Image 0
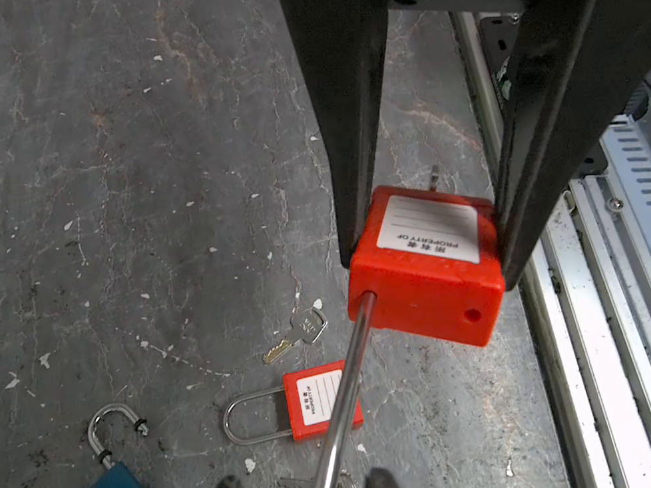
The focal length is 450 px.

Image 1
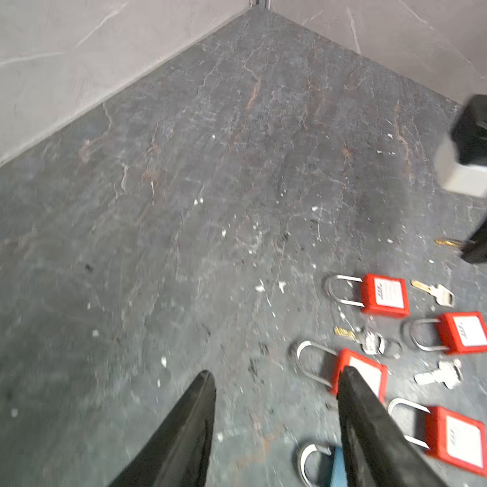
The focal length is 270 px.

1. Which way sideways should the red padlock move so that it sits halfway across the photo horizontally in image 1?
left
